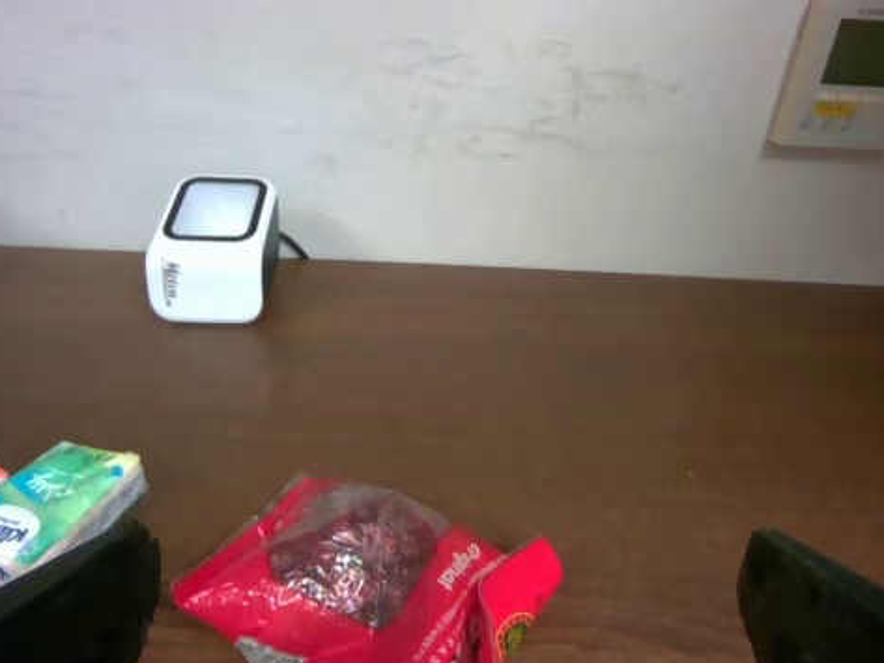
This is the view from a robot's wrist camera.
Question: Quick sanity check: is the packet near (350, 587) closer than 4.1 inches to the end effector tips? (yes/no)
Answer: No

